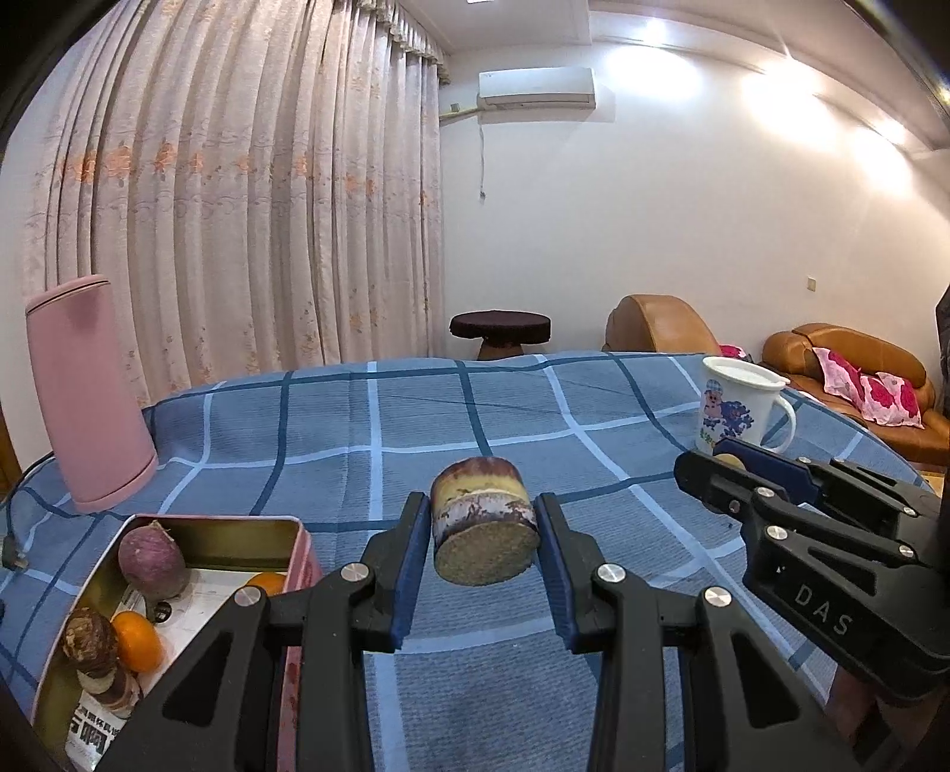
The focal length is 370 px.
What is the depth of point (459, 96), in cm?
194.9
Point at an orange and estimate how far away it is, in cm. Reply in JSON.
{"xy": [272, 582], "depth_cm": 15.2}
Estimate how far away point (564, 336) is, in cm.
252.9
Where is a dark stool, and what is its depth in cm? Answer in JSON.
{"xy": [503, 331], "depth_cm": 204.3}
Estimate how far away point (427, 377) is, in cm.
40.8
